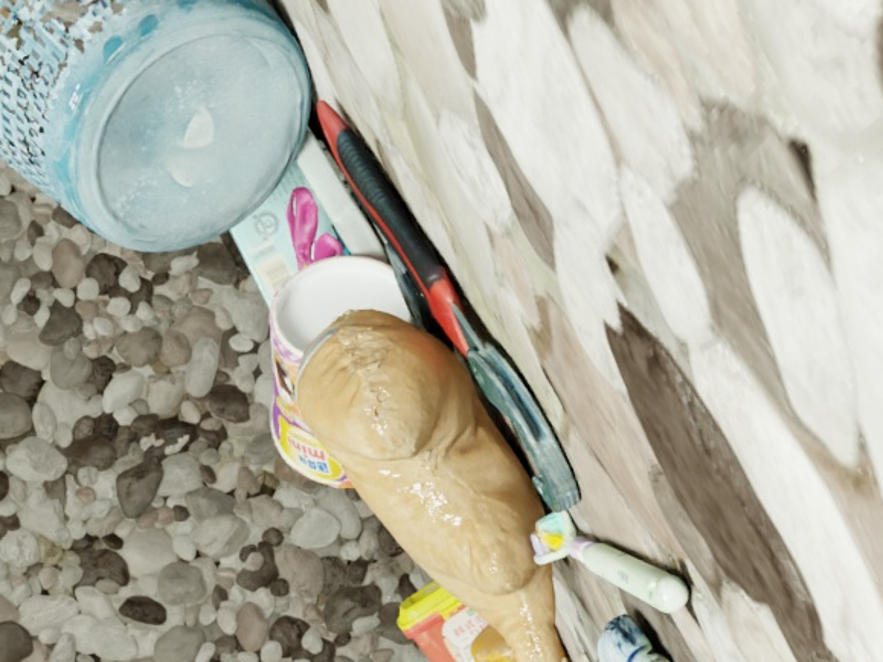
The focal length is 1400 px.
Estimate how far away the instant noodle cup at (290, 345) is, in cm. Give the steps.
Edge pixels: (369, 257), (293, 470)
Physical span parallel to the image plane ≈ 13.1 cm
Apparent span = √((369 - 293)² + (470 - 257)²) = 226 px
Distance = focal length × physical span / apparent span = 1400 × 13.1 / 226 = 81.2 cm
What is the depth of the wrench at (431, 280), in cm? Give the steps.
Edge pixels: (314, 114), (577, 503)
Physical span parallel to the image plane ≈ 22.0 cm
Apparent span = √((577 - 314)² + (503 - 114)²) = 470 px
Distance = focal length × physical span / apparent span = 1400 × 22.0 / 470 = 65.5 cm
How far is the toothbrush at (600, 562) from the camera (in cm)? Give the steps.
Edge pixels: (531, 534), (690, 596)
Physical span parallel to the image plane ≈ 6.9 cm
Apparent span = √((690 - 531)² + (596 - 534)²) = 171 px
Distance = focal length × physical span / apparent span = 1400 × 6.9 / 171 = 56.5 cm
